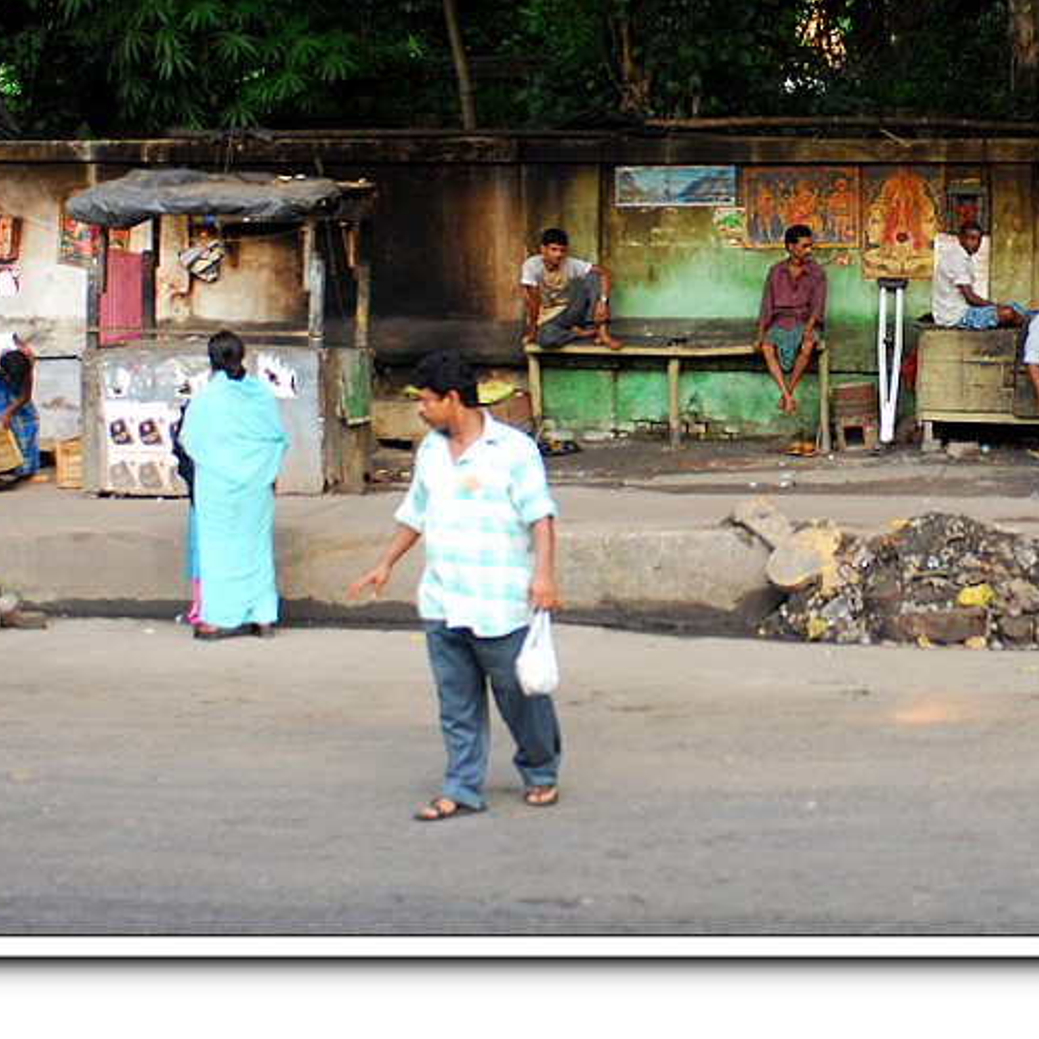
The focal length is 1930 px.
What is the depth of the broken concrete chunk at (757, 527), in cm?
982.8
